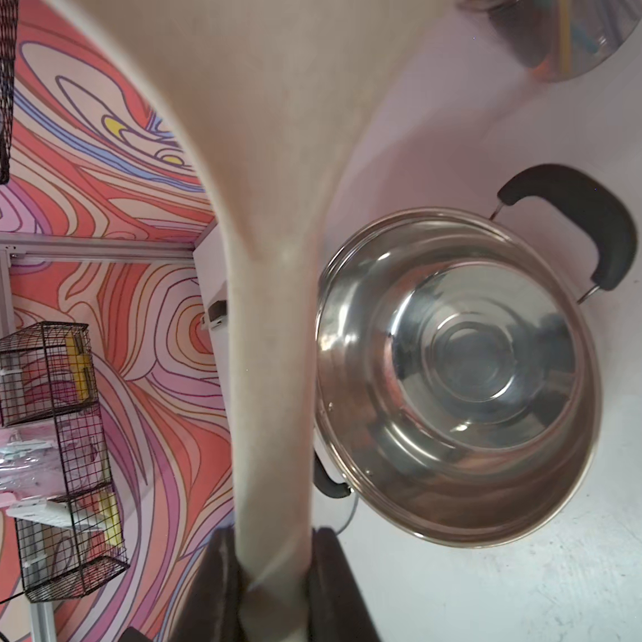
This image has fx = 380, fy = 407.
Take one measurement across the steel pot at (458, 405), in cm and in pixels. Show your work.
Real size ≈ 25.0 cm
Edge pixels: (420, 537), (488, 218)
Size in pixels = √((488 − 420)² + (537 − 218)²) = 326 px
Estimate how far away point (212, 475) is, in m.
0.82
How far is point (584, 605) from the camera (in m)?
0.34
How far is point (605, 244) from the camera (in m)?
0.21
